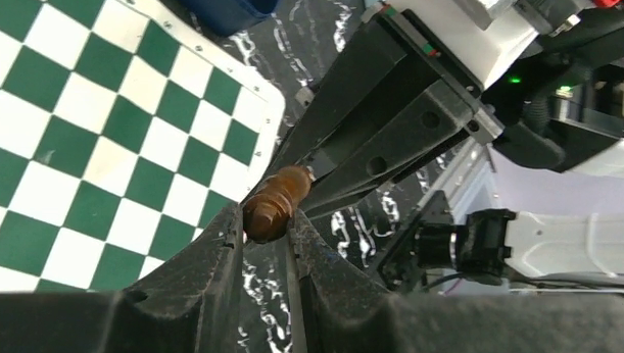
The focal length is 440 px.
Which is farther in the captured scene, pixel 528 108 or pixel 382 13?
pixel 528 108

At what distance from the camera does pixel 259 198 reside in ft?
0.488

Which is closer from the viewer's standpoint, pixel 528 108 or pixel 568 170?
pixel 528 108

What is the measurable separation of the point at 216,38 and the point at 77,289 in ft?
0.831

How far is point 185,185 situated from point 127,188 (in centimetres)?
5.4

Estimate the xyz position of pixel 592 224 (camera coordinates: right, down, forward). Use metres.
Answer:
(0.284, 0.049, 0.475)

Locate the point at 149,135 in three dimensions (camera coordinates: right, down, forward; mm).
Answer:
(-137, -35, 359)

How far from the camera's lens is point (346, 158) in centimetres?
22.4

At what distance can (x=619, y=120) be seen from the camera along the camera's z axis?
0.913 ft

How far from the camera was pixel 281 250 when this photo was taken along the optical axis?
0.464 m

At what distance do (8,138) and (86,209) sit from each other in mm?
73

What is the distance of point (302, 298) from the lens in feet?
0.268

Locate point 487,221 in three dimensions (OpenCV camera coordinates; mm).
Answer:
(214, 55, 567)

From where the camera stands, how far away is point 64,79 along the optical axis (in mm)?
310

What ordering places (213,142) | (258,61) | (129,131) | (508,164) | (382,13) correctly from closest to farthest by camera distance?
(382,13) < (129,131) < (213,142) < (258,61) < (508,164)

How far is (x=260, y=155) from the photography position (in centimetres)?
44.8

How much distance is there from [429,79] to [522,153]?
0.127 meters

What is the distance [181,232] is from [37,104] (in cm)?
15.3

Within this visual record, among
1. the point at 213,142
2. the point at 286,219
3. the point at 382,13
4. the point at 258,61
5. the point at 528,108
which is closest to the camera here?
the point at 286,219

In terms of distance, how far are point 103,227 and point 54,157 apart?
0.064 m

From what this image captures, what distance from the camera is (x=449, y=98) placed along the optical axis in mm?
185

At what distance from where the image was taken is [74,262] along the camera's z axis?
310 mm

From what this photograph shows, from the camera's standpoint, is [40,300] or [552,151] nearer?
[40,300]
